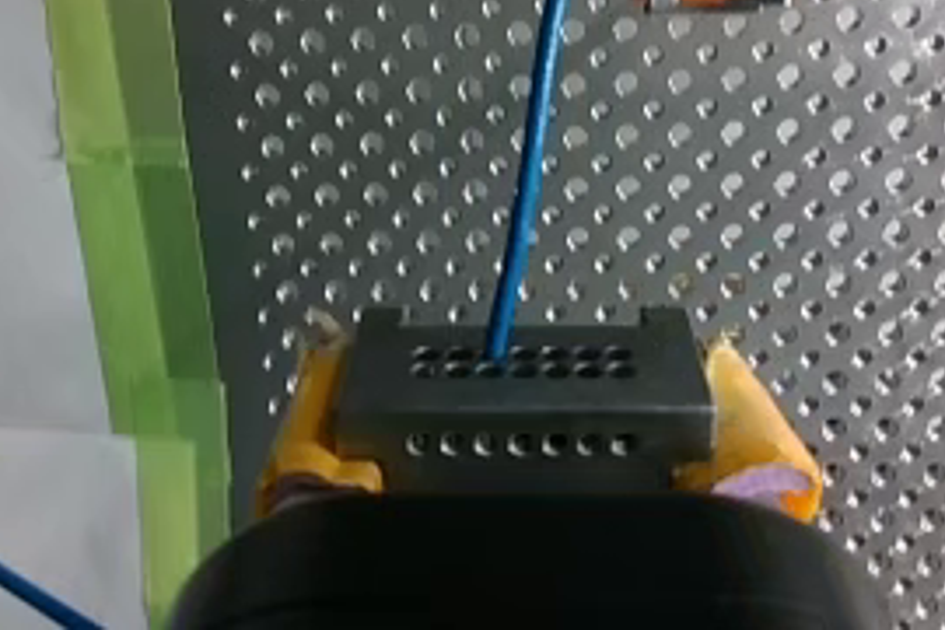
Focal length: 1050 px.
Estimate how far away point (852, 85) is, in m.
0.390
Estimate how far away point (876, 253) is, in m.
0.406
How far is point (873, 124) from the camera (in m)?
0.392
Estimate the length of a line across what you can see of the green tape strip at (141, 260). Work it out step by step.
Actual span ≈ 5.1 cm
Edges: (84, 269), (202, 252)
Span in the image = sqrt((202 - 84)^2 + (269 - 252)^2) = 119 px
